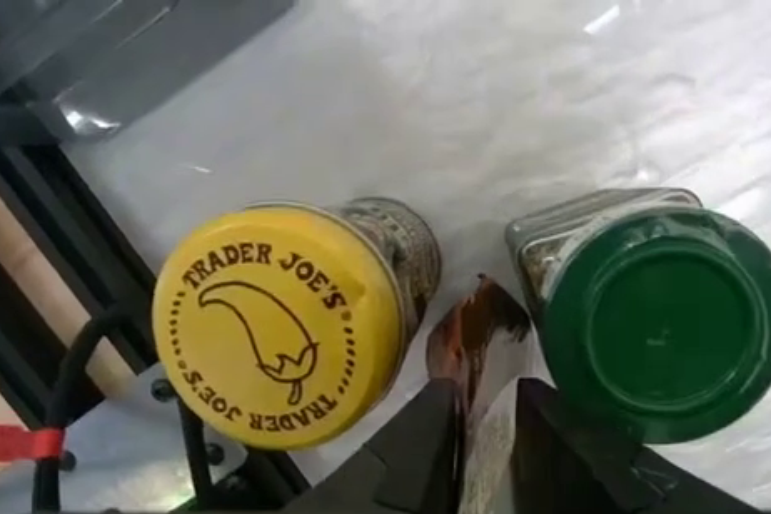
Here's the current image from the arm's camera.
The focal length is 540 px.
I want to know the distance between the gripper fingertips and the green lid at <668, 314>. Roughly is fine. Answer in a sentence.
From the fingertips, the distance to the green lid at <668, 314> comes to 4 cm.
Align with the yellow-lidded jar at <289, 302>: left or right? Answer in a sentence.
To grasp the yellow-lidded jar at <289, 302>, the jaws have to slide left.
